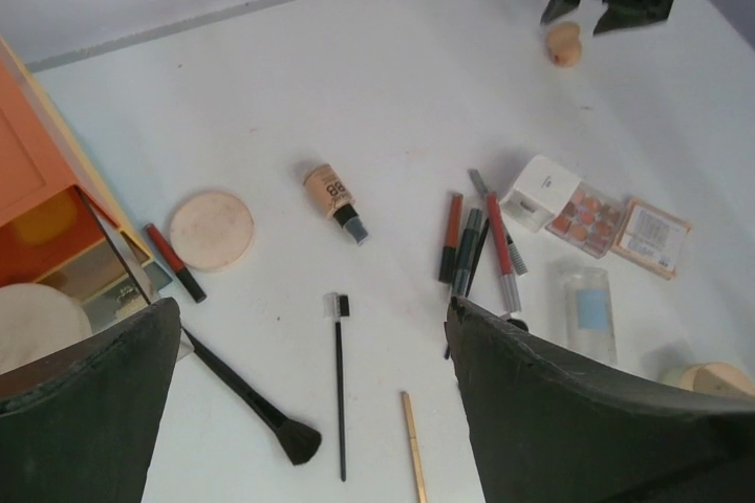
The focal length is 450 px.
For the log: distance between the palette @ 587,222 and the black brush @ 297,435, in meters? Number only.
0.383

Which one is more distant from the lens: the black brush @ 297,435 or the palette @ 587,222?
palette

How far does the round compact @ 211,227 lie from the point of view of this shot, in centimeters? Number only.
48.0

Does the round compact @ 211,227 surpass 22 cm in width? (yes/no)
No.

